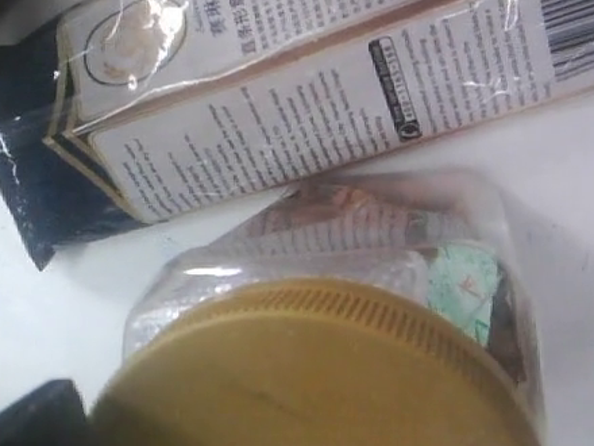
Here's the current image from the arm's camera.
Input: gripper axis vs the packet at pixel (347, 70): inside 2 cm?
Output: nope
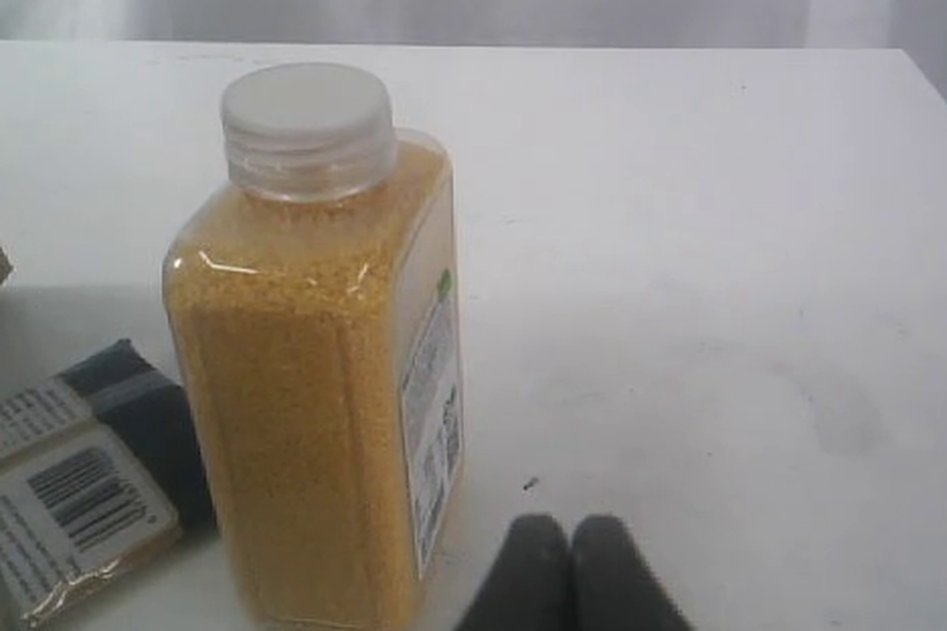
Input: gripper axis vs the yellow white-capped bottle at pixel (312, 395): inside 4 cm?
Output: nope
